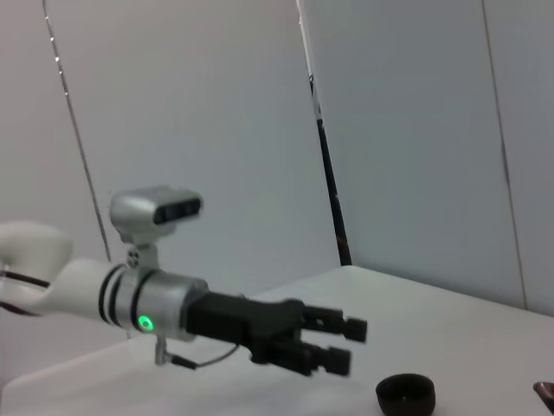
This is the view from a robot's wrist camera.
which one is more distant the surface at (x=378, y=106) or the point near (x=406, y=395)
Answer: the surface at (x=378, y=106)
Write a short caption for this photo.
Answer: A white robot arm with a black gripper reaches over a white table near a small black bowl-like object.
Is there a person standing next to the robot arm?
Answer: No, nobody is visible.
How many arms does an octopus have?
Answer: An octopus has eight arms.
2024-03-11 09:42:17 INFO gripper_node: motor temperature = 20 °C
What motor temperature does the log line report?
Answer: 20 °C
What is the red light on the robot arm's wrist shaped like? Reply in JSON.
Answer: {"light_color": "green", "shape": "ring", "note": "The light is green, not red."}
